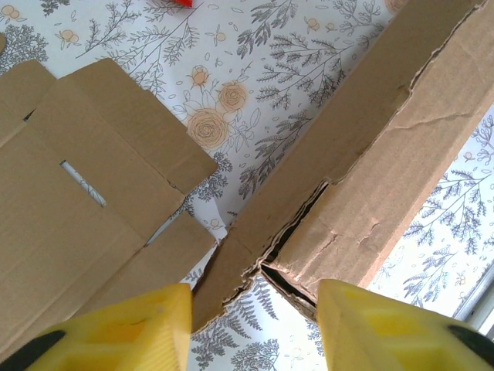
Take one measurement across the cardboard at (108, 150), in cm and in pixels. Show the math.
True span: about 22.6 cm
Edge pixels: (108, 59), (108, 301)
Span in pixels = 301 - 59 = 242 px
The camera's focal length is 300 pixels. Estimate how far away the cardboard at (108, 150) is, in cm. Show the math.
Depth = focal length * true span / span in pixels = 300 * 22.6 / 242 = 28.0 cm
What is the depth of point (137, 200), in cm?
26.9
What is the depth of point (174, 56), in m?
0.30
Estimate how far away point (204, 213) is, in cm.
28.7
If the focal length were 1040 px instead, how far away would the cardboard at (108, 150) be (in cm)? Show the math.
Depth = focal length * true span / span in pixels = 1040 * 22.6 / 242 = 97.1 cm
